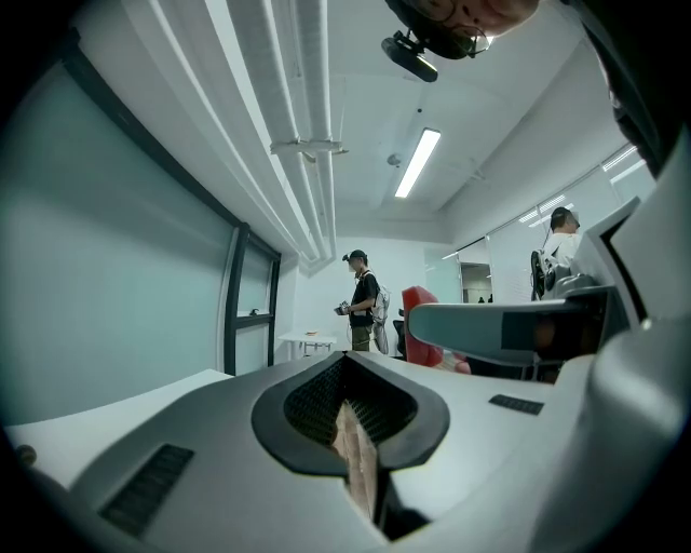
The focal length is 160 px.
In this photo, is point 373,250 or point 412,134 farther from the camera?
point 373,250

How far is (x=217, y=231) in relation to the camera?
1055 mm

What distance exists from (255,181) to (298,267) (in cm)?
137.8

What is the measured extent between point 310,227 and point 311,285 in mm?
1513

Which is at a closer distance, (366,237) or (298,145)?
(298,145)

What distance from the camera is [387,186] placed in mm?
2790

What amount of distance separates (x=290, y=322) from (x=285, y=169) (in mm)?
1775

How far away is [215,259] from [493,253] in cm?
377.2

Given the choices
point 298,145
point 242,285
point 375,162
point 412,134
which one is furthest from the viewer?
point 375,162

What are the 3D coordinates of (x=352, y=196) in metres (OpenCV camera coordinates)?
(0.165, -1.632, 3.146)

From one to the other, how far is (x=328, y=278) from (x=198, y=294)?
7.811 ft

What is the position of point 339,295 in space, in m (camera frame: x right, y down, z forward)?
(-0.094, 0.380, 3.104)

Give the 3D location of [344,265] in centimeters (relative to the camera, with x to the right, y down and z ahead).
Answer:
(1.0, -20.8, 322.9)

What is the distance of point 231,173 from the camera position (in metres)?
0.696

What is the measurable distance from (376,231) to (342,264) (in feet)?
3.347

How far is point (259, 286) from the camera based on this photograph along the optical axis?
181.7 cm

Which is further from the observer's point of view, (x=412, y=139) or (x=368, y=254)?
(x=368, y=254)

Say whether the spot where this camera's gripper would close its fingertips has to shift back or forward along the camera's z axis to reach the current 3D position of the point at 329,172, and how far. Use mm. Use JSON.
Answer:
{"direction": "forward", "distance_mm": 892}

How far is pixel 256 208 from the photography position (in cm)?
107.5

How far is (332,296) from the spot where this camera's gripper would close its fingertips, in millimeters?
3018

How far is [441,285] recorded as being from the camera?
125.34 inches

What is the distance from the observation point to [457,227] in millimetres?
3139

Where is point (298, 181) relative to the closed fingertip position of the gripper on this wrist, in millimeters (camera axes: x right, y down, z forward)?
(-344, -740, 969)

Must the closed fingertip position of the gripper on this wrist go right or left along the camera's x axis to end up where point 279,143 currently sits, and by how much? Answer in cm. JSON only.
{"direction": "left", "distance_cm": 37.7}

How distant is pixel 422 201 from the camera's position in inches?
127.15

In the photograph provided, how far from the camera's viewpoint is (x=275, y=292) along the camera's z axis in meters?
2.114

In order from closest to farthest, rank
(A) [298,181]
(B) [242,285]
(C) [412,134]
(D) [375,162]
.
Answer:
(A) [298,181], (B) [242,285], (C) [412,134], (D) [375,162]
